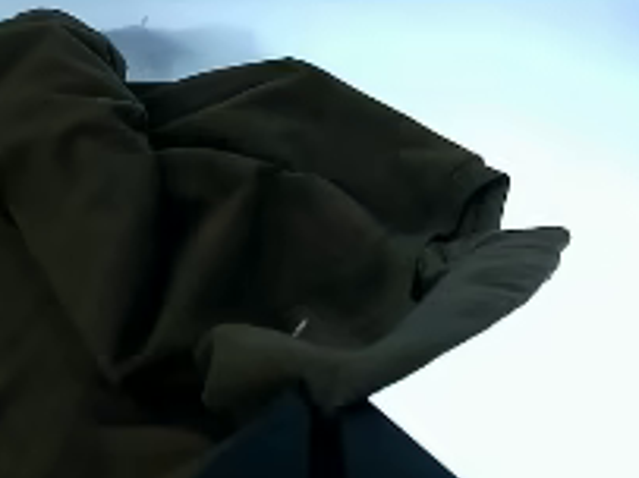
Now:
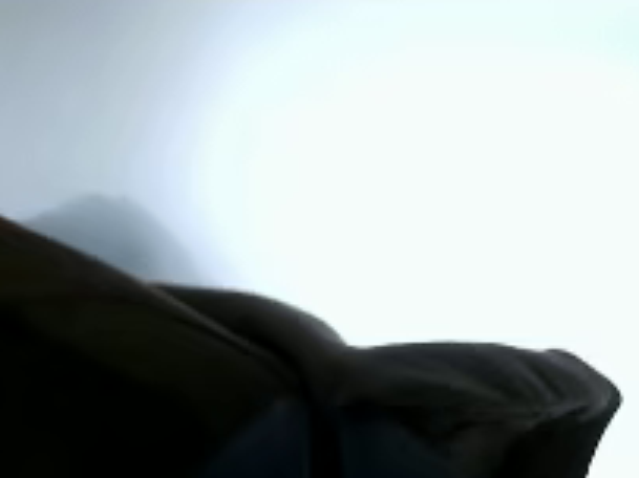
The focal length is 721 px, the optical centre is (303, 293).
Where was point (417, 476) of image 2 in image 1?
on the gripper
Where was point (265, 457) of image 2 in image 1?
on the gripper
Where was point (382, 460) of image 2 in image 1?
on the gripper
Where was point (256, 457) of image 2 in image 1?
on the gripper
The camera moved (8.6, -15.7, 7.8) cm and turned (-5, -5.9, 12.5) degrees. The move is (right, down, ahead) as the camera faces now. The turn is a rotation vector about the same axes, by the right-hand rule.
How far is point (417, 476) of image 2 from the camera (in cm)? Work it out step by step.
Same point in image 1: it moves with the camera, so can't triangulate
Estimated depth ≈ 11.2 cm
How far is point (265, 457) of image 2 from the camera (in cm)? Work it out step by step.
Same point in image 1: it moves with the camera, so can't triangulate
Estimated depth ≈ 11.8 cm
